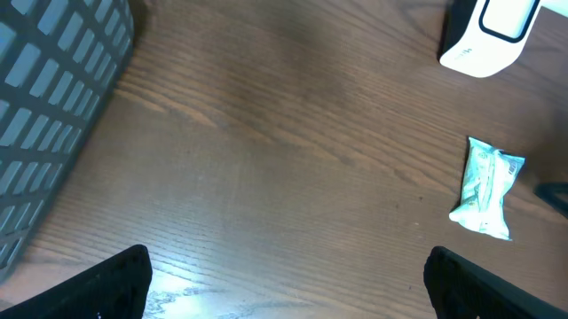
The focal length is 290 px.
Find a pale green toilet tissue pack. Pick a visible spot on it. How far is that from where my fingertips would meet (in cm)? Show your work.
Where the fingertips would meet: pixel (282, 262), depth ~ 9.5 cm
Pale green toilet tissue pack: pixel (493, 167), depth ~ 43.4 cm
Forward = object depth - fingertip depth = 43.4 - 9.5 = 33.9 cm
Right of the fingertips ~ 31.7 cm
Down from the fingertips ~ -2.2 cm
Total distance = sqrt(forward**2 + right**2 + down**2) = sqrt(33.9**2 + 31.7**2 + (-2.2)**2) = 46.5 cm
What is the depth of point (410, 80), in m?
0.417
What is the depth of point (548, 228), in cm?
45.3
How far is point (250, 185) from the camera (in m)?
0.354
